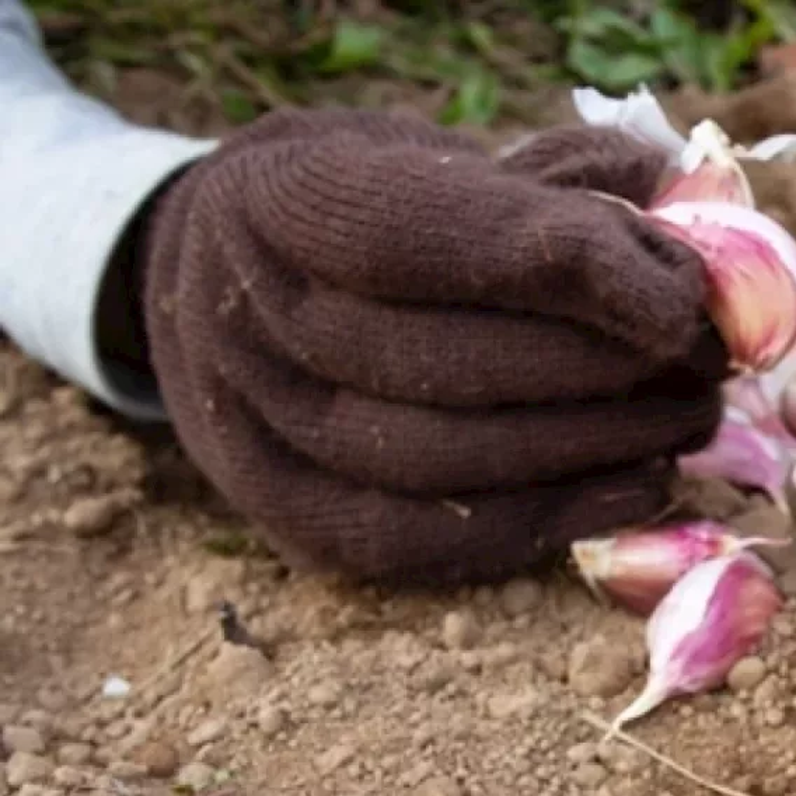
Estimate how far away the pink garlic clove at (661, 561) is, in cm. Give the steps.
Opposite edges: (587, 584), (777, 542)
Physical span ≈ 3.0 cm
Span in the image = √((777 - 587)² + (584 - 542)²) = 195 px
Focal length ≈ 3530 px
Depth = focal length · physical span / span in the image = 3530 · 3.0 / 195 = 54.3 cm
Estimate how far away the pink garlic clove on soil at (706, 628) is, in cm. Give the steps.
Opposite edges: (768, 567), (611, 730)
Physical span ≈ 3.4 cm
Span in the image = √((768 - 611)² + (730 - 567)²) = 226 px
Depth = focal length · physical span / span in the image = 3530 · 3.4 / 226 = 53.1 cm
